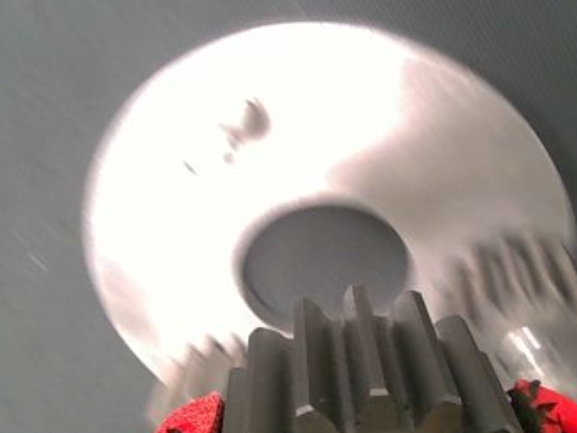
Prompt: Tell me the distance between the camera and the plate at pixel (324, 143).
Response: Roughly 0.170 m.

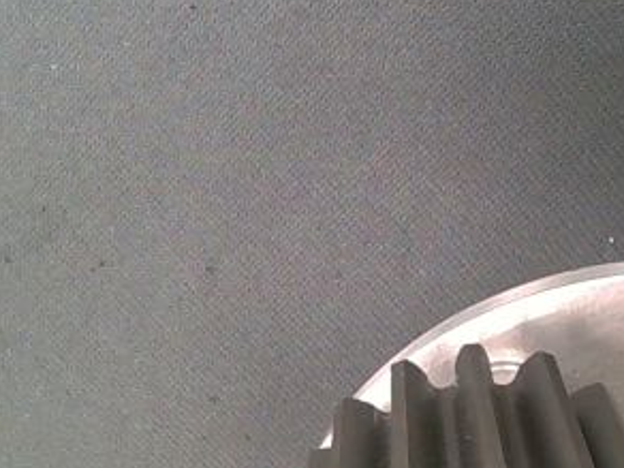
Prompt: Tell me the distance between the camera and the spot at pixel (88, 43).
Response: Roughly 0.145 m.

